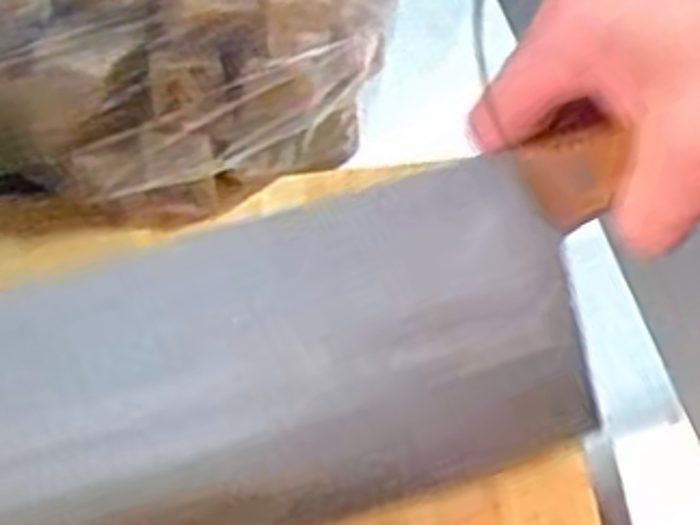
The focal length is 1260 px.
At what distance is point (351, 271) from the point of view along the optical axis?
0.380 metres

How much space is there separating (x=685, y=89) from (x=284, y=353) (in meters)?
0.143

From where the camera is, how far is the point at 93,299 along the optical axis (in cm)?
37.7

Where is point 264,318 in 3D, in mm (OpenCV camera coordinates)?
(-25, 17, 384)

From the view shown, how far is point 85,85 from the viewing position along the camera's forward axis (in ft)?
1.699

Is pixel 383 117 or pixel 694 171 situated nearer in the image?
pixel 694 171

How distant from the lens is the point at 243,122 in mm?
533

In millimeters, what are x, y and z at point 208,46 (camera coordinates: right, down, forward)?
(-55, -85, 515)

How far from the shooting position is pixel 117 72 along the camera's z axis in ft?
1.686

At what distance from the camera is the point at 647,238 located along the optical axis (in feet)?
1.174

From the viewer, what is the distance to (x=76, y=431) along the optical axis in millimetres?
391

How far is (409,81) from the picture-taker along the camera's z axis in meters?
0.690

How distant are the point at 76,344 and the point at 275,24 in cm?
19.3

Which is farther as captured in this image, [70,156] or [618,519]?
[70,156]

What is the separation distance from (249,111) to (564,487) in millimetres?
204

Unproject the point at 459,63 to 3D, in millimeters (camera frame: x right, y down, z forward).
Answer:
(60, -108, 690)

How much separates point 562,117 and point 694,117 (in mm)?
40

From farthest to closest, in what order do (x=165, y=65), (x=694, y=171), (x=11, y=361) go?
(x=165, y=65)
(x=11, y=361)
(x=694, y=171)

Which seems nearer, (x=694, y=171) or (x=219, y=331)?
(x=694, y=171)

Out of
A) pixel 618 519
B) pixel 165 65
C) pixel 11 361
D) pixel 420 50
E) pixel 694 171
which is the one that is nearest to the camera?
pixel 694 171

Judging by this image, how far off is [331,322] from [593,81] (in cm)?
10.7

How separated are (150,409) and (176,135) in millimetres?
168

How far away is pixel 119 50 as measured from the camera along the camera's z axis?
0.511m
